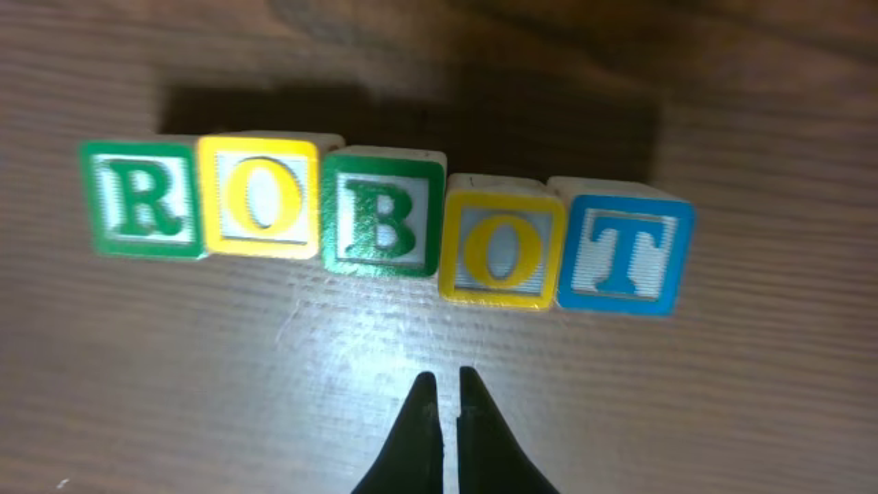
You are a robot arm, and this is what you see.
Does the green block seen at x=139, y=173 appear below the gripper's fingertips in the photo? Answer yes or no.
No
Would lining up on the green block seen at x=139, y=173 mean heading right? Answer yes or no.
No
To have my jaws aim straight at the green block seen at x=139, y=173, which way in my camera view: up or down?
up
